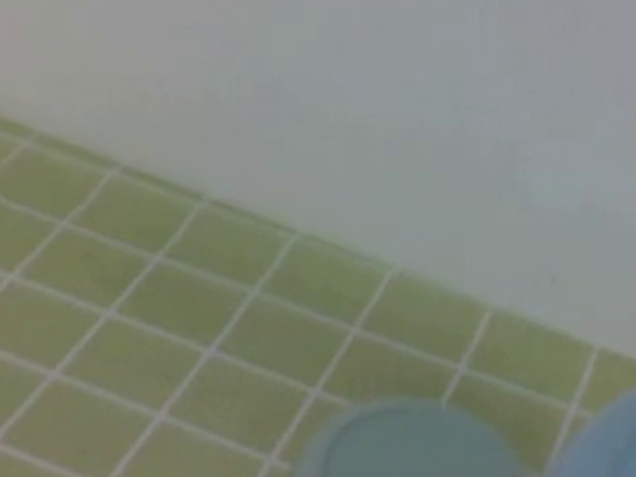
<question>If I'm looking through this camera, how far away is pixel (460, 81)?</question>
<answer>Somewhere near 46 centimetres.</answer>
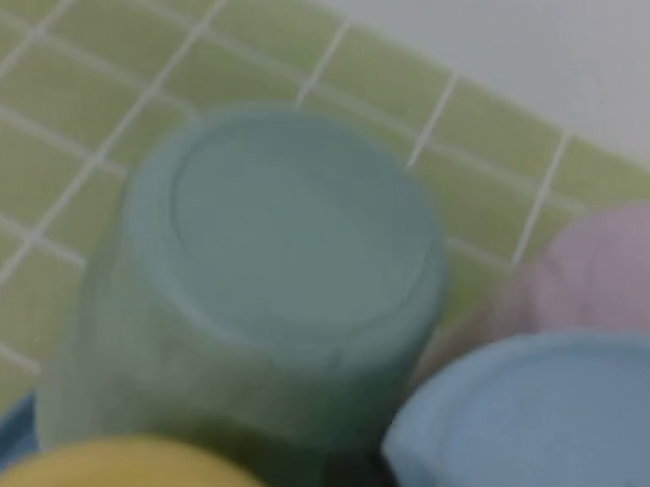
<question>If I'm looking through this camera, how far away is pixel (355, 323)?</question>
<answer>Somewhere near 18 centimetres.</answer>
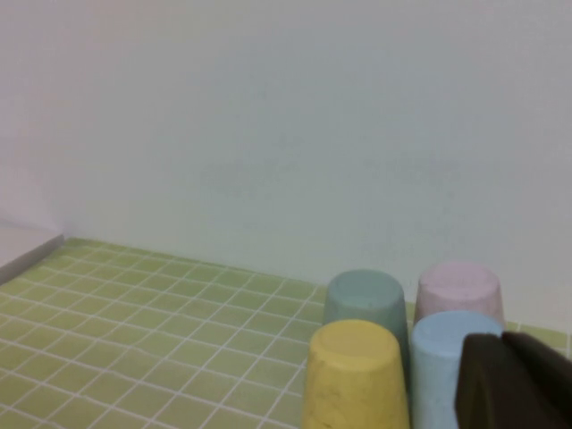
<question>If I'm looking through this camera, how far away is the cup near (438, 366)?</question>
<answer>Somewhere near 32 centimetres.</answer>
